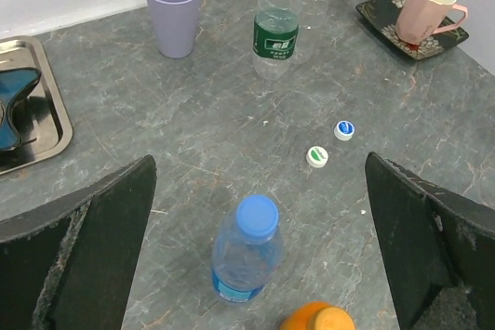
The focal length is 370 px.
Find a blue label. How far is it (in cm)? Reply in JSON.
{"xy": [234, 296], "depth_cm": 36.2}
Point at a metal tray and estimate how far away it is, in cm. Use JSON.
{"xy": [41, 119], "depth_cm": 53.4}
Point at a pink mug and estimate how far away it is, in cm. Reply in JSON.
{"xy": [430, 1], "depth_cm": 66.5}
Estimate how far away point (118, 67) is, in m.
0.617
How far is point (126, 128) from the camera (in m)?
0.548
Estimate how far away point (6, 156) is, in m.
0.485
